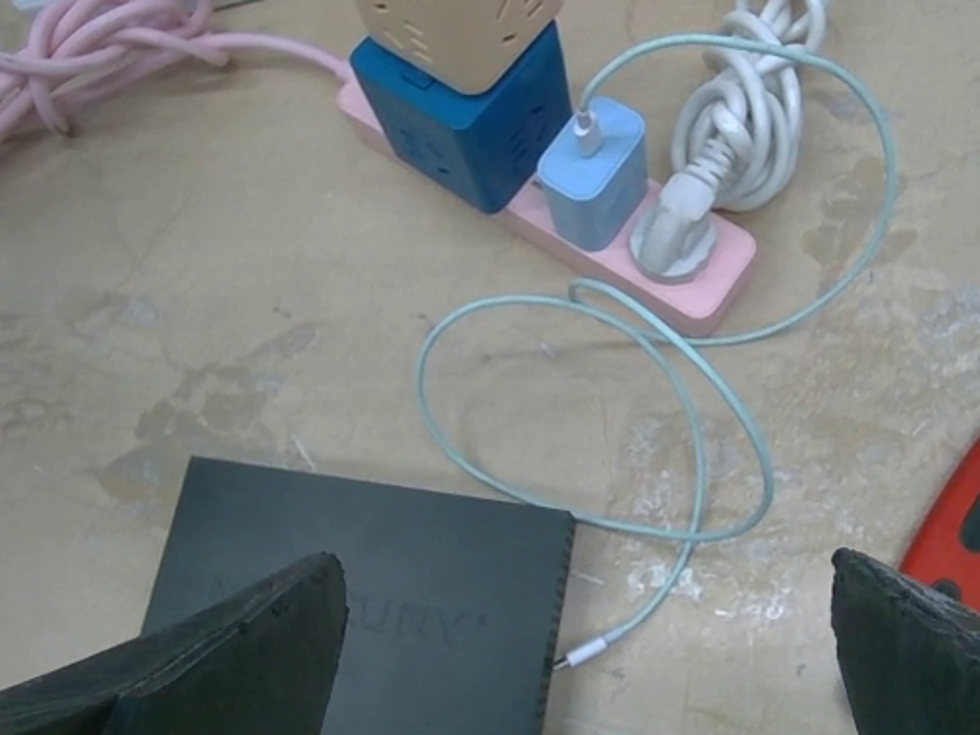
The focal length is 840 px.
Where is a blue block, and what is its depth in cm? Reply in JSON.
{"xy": [590, 182], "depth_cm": 30.6}
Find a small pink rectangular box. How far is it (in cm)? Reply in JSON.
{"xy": [692, 302], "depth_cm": 33.5}
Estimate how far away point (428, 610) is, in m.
0.315
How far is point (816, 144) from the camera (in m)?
0.380
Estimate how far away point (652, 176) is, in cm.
38.3
